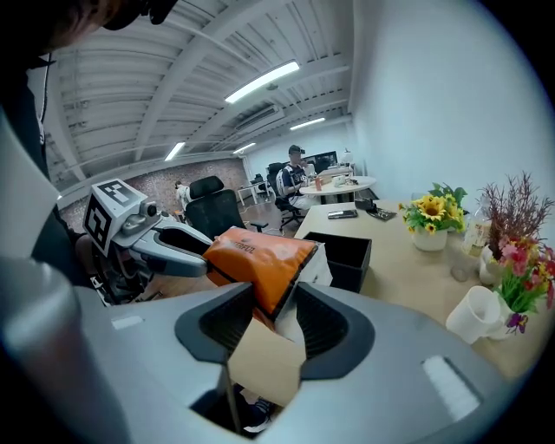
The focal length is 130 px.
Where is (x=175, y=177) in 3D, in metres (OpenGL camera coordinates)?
(-3.626, 1.497, -3.848)

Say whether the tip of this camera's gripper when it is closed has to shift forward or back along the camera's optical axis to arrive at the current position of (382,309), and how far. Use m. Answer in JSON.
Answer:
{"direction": "back", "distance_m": 0.059}

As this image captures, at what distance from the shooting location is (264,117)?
318.6 centimetres

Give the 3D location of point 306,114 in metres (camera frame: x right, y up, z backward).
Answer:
(1.054, 3.811, -3.915)

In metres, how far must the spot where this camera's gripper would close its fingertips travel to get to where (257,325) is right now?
0.270

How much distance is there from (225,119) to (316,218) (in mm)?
3511

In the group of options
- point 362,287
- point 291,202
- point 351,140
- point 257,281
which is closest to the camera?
point 257,281

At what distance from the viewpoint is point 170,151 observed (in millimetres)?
2581

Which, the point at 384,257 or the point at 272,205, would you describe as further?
the point at 272,205

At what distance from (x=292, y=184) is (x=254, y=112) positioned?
3.060 metres

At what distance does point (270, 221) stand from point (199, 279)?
1973 mm

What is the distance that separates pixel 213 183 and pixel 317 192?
1.115 m

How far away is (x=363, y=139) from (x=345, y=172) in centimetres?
146.4

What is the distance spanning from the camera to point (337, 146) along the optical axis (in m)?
4.415

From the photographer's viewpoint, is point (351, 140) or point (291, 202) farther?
point (351, 140)

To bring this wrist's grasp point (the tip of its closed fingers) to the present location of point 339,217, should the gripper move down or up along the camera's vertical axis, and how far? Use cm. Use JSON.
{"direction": "up", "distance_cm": 6.5}

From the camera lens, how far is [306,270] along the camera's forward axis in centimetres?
10.4

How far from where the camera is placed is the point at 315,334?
0.225ft

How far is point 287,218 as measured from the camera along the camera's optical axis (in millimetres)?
2780

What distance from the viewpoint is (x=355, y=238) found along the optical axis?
344 mm

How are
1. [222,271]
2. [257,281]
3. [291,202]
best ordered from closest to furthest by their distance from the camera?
1. [257,281]
2. [222,271]
3. [291,202]

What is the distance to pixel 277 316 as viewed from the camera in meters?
0.084

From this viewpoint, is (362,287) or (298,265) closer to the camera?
(298,265)

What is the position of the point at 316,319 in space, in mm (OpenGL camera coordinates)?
(25, -63, -68)

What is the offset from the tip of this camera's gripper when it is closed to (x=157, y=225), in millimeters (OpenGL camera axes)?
(-177, 44, -52)

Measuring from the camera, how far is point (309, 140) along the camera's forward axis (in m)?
4.665

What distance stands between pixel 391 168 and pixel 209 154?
18.882 feet
